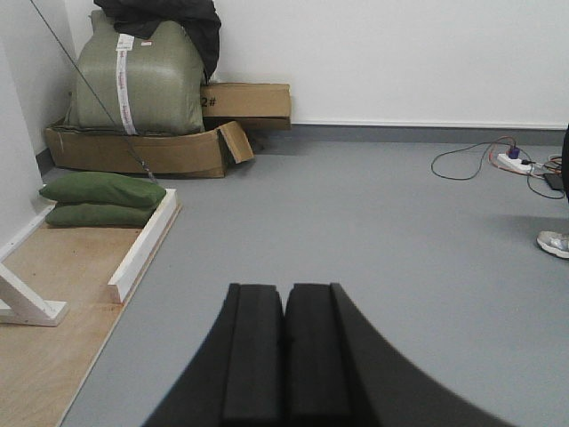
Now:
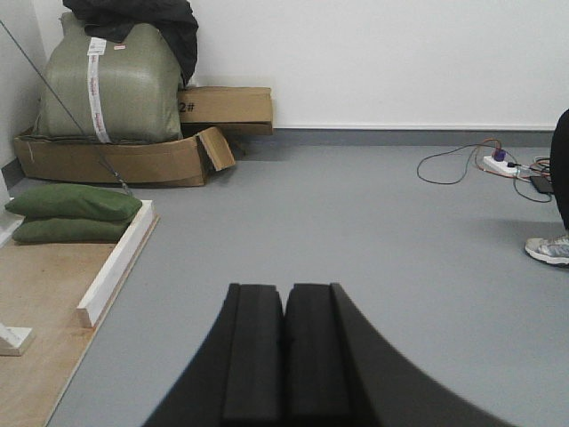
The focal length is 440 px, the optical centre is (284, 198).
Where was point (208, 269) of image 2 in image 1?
[228, 253]
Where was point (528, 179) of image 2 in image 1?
[542, 176]
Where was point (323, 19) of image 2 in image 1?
[341, 17]
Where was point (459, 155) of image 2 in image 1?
[473, 152]
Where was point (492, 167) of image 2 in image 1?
[506, 164]
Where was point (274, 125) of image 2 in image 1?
[292, 121]
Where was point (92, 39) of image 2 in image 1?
[121, 35]
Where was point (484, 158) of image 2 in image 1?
[499, 156]
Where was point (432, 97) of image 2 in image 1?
[448, 95]
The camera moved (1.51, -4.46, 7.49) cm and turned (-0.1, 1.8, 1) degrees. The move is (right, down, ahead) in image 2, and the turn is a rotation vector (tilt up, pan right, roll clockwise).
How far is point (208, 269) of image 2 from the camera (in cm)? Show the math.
Same point in image 1: (228, 253)
Lens distortion: small
Without the rotation = (228, 253) rotated by (0.1, -1.8, -1) degrees = (215, 254)
Shift in y = 254 − 269 = -15 px
Pixels from centre = 254 − 198 = 56 px
Depth = (focal length × move down − pixels from centre × move ahead) ÷ shift = (440 × (-4.46) − 56 × 7.49) ÷ (-15) = (-1962.4 − 419.44) ÷ (-15) = -2381.84 ÷ (-15) = 158.8 cm
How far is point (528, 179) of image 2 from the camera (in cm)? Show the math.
Same point in image 1: (542, 176)
Lens distortion: small
Without the rotation = (542, 176) rotated by (0.1, -1.8, -1) degrees = (523, 171)
Shift in y = 171 − 179 = -8 px, too small to triangulate
Depth by eye ≈ 223.4 cm
